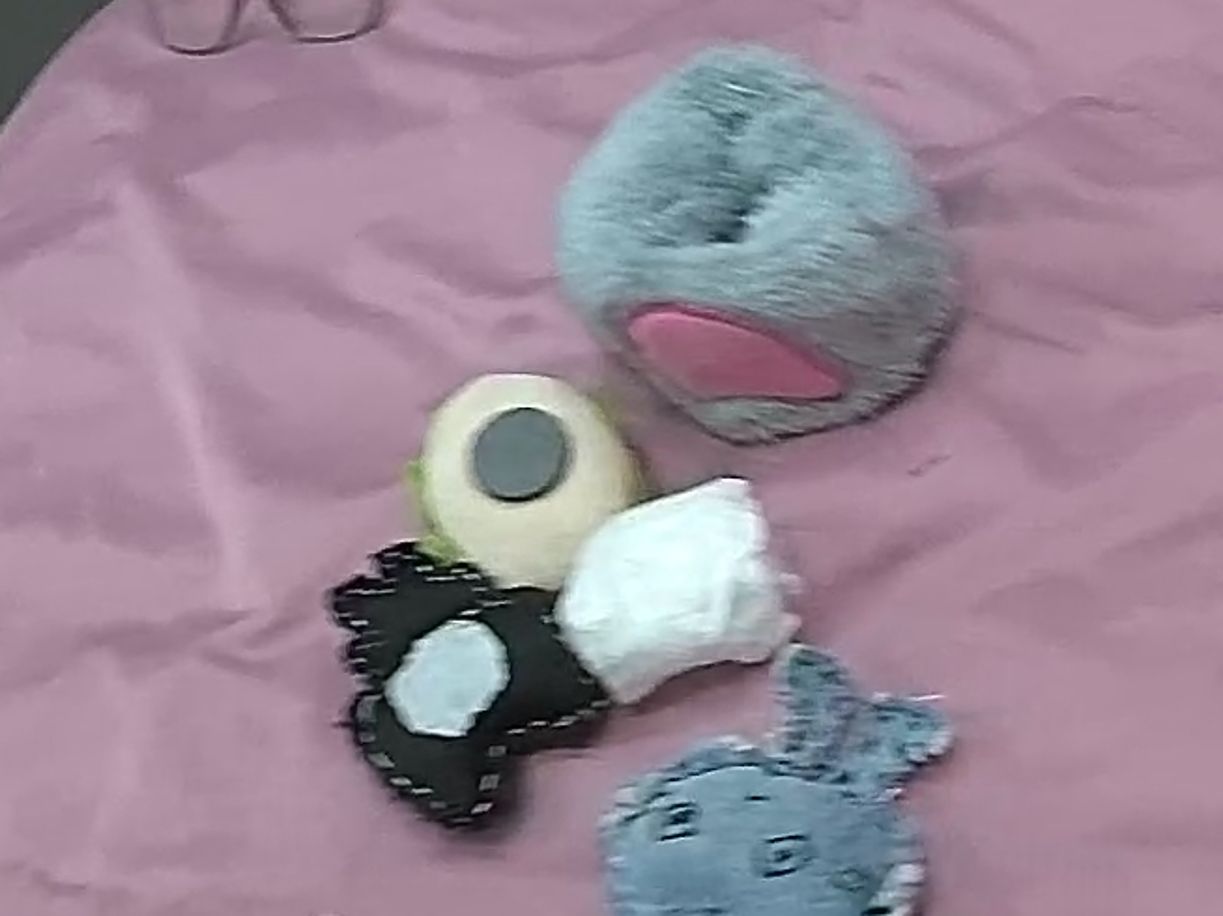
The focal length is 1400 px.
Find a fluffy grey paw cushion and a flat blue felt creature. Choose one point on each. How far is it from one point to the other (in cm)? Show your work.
Fluffy grey paw cushion: pixel (754, 243), depth ~ 29.7 cm
Flat blue felt creature: pixel (767, 836), depth ~ 25.2 cm
Gap across the image ~ 12.1 cm
Depth gap = 29.7 - 25.2 = 4.5 cm
Total distance = sqrt(gap across the image**2 + depth gap**2) = sqrt(12.1**2 + 4.5**2) = 12.9 cm
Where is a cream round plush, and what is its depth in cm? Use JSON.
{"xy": [533, 472], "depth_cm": 32.5}
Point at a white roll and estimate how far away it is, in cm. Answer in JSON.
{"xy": [681, 595], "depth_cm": 28.6}
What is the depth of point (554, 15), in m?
0.45
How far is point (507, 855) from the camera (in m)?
0.30
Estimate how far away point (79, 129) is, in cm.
52.0
